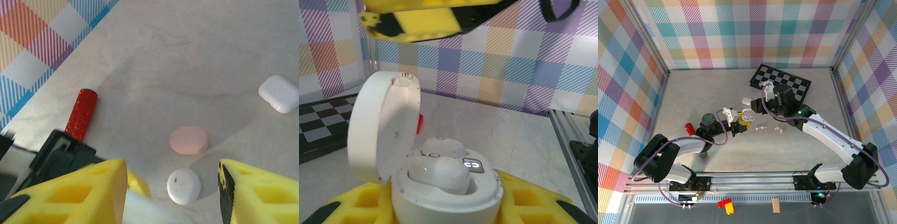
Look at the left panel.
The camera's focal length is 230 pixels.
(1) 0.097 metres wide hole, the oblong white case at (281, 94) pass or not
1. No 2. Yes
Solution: 2
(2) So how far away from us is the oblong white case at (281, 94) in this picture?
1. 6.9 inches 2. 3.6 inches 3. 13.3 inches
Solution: 3
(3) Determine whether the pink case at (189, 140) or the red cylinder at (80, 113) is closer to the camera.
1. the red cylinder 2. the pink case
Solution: 2
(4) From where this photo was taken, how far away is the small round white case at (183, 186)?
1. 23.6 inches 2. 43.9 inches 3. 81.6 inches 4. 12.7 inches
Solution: 4
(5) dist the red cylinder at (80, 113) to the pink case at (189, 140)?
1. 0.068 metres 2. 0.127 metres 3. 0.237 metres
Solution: 3
